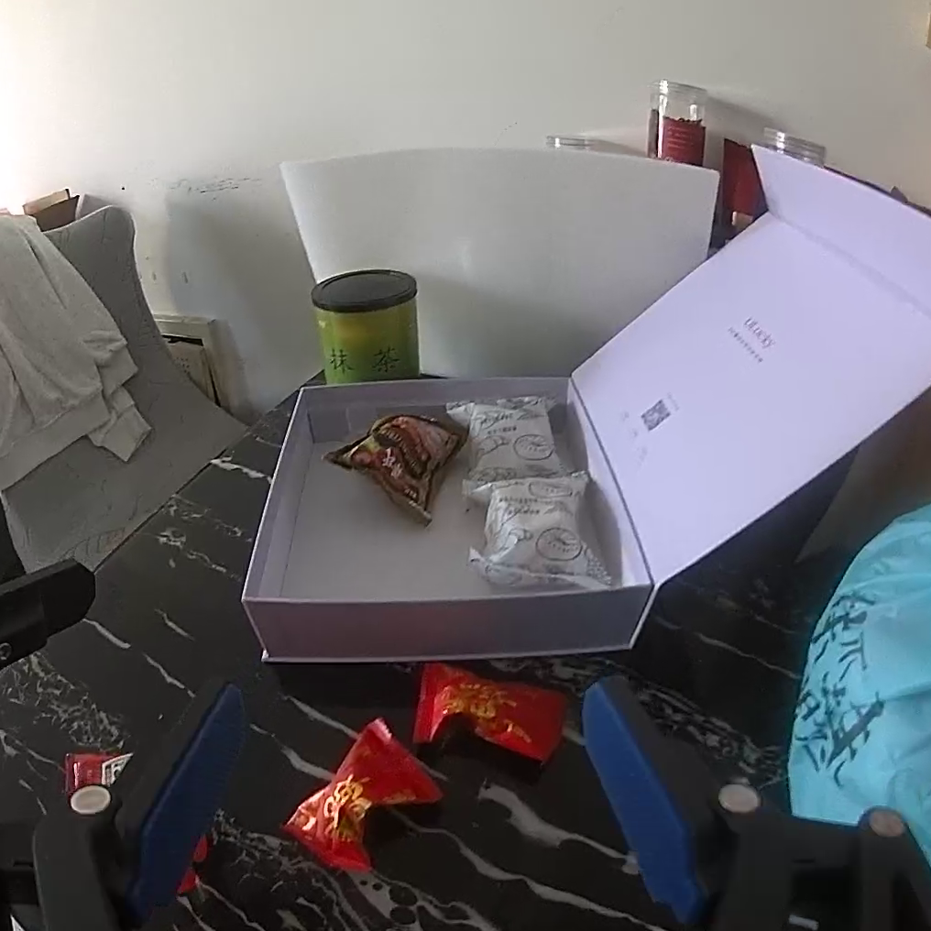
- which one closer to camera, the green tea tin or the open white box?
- For the green tea tin versus the open white box, closer to the camera is the open white box.
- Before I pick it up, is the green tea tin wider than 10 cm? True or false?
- False.
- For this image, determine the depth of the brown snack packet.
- The estimated depth of the brown snack packet from the camera is 39.6 cm.
